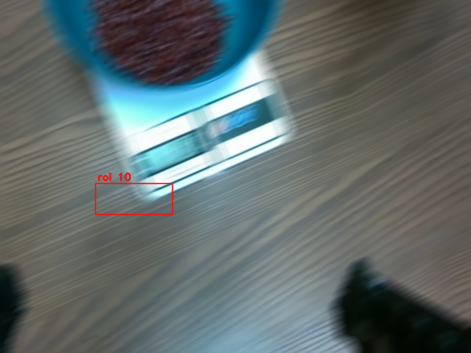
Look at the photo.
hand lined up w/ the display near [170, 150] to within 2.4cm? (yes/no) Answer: No
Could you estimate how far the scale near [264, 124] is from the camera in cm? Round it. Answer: About 32cm
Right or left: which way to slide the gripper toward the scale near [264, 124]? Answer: Right
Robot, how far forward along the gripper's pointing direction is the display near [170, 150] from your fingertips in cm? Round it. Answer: About 22cm
